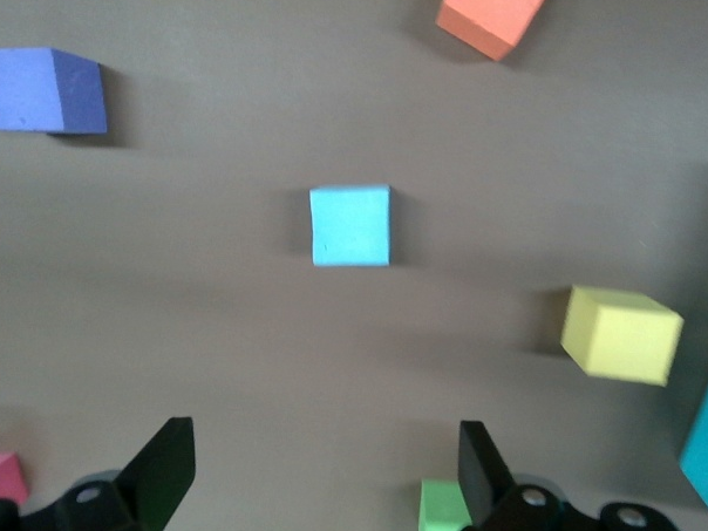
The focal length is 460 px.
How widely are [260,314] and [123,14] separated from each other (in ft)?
0.959

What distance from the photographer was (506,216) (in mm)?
403

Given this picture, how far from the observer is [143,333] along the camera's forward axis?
18.27 inches

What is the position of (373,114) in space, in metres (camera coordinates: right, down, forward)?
(0.017, -0.131, 0.393)

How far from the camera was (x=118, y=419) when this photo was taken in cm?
49.1

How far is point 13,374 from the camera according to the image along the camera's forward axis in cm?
48.9

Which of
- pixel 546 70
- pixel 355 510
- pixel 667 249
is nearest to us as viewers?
pixel 546 70

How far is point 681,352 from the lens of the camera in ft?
1.373

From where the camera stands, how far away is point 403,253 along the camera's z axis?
42.0cm

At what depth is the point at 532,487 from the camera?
0.352 feet

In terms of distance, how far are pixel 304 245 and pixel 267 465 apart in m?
0.247

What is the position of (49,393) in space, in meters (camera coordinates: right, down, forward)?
(-0.329, 0.138, 0.491)

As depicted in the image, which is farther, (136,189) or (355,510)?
(355,510)

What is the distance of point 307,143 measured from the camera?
1.326ft

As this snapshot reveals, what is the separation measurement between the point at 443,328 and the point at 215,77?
1.012 ft

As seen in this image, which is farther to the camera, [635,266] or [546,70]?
[635,266]

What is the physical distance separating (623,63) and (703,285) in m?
0.210

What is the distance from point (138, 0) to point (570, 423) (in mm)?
558

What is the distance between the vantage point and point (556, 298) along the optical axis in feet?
1.368

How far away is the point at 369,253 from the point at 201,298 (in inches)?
7.46

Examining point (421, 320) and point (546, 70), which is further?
point (421, 320)

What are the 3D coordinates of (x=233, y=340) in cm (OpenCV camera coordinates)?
(-12.0, 7.5, 45.7)

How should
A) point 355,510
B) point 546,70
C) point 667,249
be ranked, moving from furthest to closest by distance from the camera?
point 355,510 > point 667,249 > point 546,70
